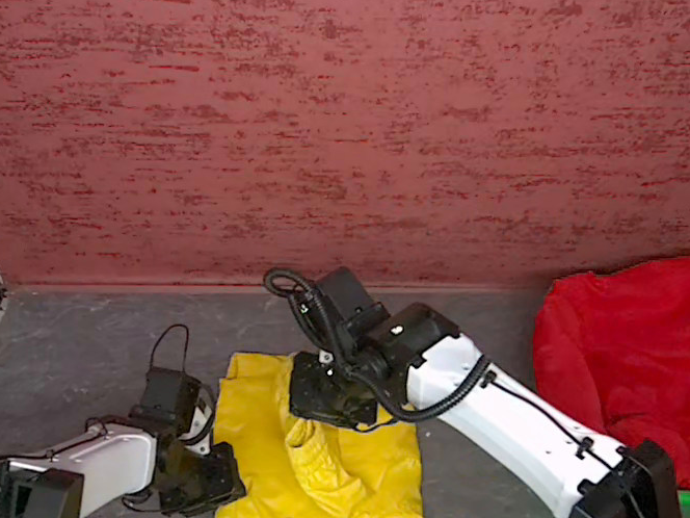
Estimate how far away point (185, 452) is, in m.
0.849
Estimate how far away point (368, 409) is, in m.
0.839
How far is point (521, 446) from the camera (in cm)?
58.9
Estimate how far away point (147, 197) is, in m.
1.126
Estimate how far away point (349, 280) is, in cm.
73.1
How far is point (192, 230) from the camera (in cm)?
117.9
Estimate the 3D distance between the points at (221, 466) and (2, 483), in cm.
36.3
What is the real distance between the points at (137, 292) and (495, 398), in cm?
78.0
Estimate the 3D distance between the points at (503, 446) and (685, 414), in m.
0.542
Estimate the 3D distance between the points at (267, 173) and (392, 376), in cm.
52.9
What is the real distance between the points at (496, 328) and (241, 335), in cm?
40.5
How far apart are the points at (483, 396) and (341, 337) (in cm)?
16.1
